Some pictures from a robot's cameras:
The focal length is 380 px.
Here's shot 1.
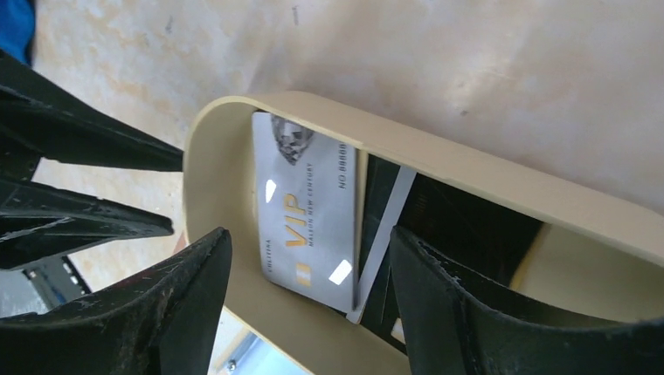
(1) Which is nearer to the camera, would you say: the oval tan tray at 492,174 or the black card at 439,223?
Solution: Between the oval tan tray at 492,174 and the black card at 439,223, the one more in the foreground is the oval tan tray.
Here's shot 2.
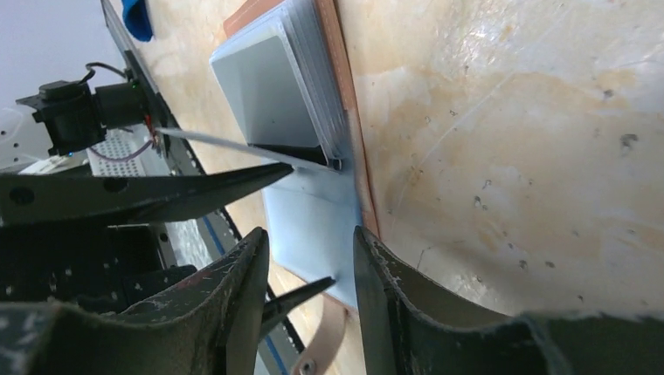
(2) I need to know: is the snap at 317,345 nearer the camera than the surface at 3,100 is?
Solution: Yes
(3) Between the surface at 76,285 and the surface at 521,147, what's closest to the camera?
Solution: Out of the surface at 76,285 and the surface at 521,147, closest to the camera is the surface at 521,147.
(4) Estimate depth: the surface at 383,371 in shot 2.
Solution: The distance between the lens and the surface at 383,371 in shot 2 is 0.085 meters.
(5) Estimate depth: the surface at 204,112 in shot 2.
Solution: Measured from the camera, the surface at 204,112 in shot 2 is 0.330 meters away.
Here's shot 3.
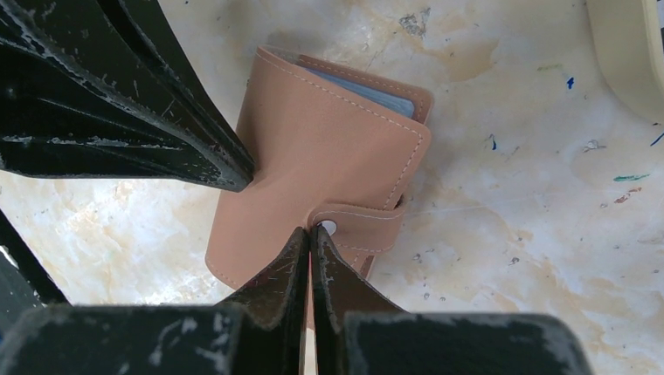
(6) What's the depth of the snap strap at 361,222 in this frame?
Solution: The z-distance from the camera to the snap strap at 361,222 is 0.148 meters.
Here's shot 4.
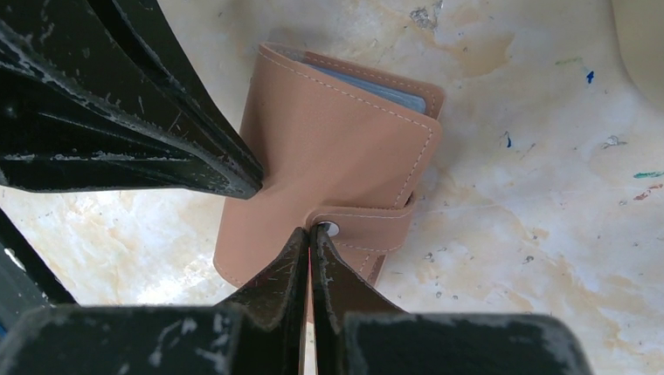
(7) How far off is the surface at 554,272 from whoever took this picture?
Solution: Seen from the camera, the surface at 554,272 lies at a depth of 0.165 meters.
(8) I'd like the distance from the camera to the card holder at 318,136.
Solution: Relative to the camera, the card holder at 318,136 sits at a depth of 0.140 meters.
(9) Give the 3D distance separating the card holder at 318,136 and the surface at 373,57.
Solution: The actual distance between the card holder at 318,136 and the surface at 373,57 is close to 0.040 meters.
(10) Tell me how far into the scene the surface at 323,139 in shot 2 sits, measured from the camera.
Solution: The surface at 323,139 in shot 2 has a depth from the camera of 0.153 meters.
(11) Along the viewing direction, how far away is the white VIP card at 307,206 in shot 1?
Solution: Measured from the camera, the white VIP card at 307,206 in shot 1 is 0.165 meters away.
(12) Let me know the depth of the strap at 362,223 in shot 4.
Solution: The distance from the camera to the strap at 362,223 in shot 4 is 0.145 meters.
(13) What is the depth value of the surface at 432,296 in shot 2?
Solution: The surface at 432,296 in shot 2 is at a depth of 0.083 meters.
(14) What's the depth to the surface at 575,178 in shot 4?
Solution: The camera is separated from the surface at 575,178 in shot 4 by 0.149 meters.
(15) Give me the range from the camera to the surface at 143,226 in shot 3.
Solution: From the lens, the surface at 143,226 in shot 3 is about 0.209 meters away.
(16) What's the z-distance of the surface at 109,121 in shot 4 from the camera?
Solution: The depth of the surface at 109,121 in shot 4 is 0.100 meters.
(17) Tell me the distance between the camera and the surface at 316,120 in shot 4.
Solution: The photo places the surface at 316,120 in shot 4 at a depth of 0.138 meters.
